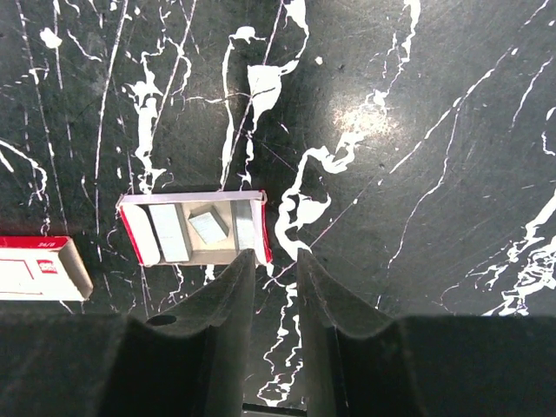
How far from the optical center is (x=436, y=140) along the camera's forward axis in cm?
14.4

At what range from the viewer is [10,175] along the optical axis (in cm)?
15.8

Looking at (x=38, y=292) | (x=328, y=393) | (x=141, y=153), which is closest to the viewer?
(x=328, y=393)

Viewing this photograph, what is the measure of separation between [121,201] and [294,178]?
0.268 feet

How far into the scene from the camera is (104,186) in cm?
16.1

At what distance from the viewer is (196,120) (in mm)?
141

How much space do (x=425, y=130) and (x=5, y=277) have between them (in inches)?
8.77

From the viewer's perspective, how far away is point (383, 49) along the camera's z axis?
124 mm

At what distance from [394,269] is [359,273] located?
0.77 inches

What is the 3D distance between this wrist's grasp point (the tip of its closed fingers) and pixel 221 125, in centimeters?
6.1

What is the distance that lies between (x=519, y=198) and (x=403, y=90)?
0.267ft

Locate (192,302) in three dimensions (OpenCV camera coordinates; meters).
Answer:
(-0.022, 0.023, 0.086)

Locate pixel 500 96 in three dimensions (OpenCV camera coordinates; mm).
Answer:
(87, -45, 132)

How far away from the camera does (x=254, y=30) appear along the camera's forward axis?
12.1cm

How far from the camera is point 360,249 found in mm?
180

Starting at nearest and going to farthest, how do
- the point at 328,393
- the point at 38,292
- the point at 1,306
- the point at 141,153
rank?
the point at 328,393, the point at 141,153, the point at 38,292, the point at 1,306

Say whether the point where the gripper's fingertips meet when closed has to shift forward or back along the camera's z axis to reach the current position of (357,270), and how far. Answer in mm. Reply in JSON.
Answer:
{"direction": "forward", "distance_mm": 40}

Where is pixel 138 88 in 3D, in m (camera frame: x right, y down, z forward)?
(-0.055, -0.049, 0.134)

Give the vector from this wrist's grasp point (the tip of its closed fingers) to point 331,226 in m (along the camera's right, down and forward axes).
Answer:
(0.028, -0.013, 0.022)

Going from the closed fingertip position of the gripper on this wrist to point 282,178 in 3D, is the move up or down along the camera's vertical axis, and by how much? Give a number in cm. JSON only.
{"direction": "up", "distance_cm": 3.5}

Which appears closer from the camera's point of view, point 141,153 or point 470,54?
point 470,54

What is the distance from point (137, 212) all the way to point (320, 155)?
0.088m

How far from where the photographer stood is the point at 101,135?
0.146m

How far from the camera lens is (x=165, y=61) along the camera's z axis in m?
0.128

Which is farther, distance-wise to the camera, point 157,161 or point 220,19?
point 157,161

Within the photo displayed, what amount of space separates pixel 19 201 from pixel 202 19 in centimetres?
12.8

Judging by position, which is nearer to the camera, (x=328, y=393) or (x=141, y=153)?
(x=328, y=393)
